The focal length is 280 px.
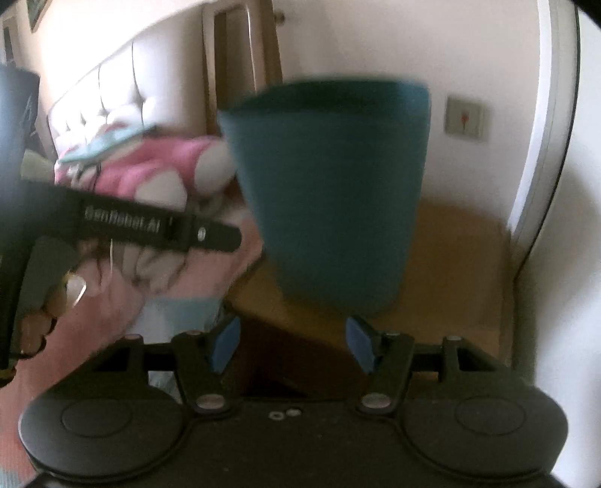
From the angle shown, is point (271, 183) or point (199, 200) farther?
point (199, 200)

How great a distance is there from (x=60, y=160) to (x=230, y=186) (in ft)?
1.48

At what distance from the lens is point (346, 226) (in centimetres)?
27.2

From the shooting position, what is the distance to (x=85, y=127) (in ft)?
2.54

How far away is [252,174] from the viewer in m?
0.28

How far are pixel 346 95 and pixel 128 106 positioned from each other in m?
0.61

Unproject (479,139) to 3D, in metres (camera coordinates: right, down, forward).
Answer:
(0.344, -0.216, 0.399)

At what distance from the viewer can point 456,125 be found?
0.41 metres

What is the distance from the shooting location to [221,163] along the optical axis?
19.87 inches

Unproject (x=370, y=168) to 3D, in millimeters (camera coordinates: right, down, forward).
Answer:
(63, -72, 217)

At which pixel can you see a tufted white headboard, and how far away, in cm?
(113, 98), 60.7 cm

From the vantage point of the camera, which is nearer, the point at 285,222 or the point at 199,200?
the point at 285,222

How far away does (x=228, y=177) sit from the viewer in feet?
1.76

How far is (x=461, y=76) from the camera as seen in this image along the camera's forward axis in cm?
34.2

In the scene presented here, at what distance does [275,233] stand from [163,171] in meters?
0.22

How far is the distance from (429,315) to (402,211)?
19.3 cm

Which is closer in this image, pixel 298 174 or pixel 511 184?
pixel 298 174

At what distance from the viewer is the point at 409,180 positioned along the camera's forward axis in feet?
0.75
